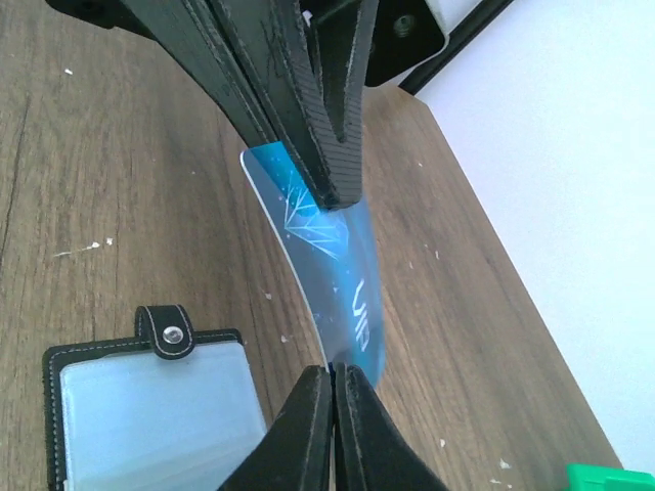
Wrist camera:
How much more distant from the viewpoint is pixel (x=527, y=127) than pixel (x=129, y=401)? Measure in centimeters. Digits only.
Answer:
48.0
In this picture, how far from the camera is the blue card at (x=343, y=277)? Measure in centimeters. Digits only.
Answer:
10.2
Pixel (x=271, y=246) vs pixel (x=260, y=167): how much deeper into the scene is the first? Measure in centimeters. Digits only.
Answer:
23.2
